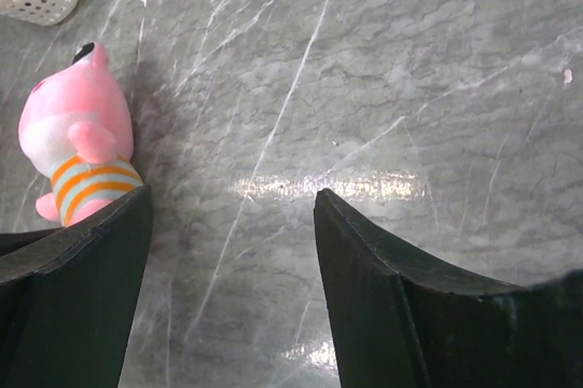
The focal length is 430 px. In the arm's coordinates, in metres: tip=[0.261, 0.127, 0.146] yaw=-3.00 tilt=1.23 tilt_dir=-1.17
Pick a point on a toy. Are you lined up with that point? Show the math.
Toy: pixel (73, 128)
Where the gripper would land, going straight down: (371, 225)
Gap right in the image ≈ -0.190 m
Gap up in the image ≈ 0.073 m
Image right, in the arm's axes = (cos(yaw), sin(yaw)) = (cos(-3.00), sin(-3.00)) = (-0.990, -0.141)
Image up, in the arm's axes = (-sin(yaw), cos(yaw)) = (0.141, -0.990)
Move = gap right × image right + gap up × image up = -0.190 × (-0.990, -0.141) + 0.073 × (0.141, -0.990) = (0.198, -0.045) m
New position = tip + move = (0.261, 0.127) + (0.198, -0.045) = (0.459, 0.082) m
Distance to move = √(0.198² + (-0.045)²) = 0.203 m
Lined up (within 0.02 m)? 0.203 ≥ 0.02, so no
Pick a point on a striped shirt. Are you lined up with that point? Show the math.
Striped shirt: pixel (79, 182)
Where the gripper would land, going straight down: (371, 225)
Gap right in the image ≈ -0.191 m
Gap up in the image ≈ 0.034 m
Image right, in the arm's axes = (cos(yaw), sin(yaw)) = (cos(-3.00), sin(-3.00)) = (-0.990, -0.141)
Image up, in the arm's axes = (-sin(yaw), cos(yaw)) = (0.141, -0.990)
Move = gap right × image right + gap up × image up = -0.191 × (-0.990, -0.141) + 0.034 × (0.141, -0.990) = (0.194, -0.007) m
New position = tip + move = (0.261, 0.127) + (0.194, -0.007) = (0.455, 0.120) m
Distance to move = √(0.194² + (-0.007)²) = 0.194 m
Lined up (within 0.02 m)? 0.194 ≥ 0.02, so no
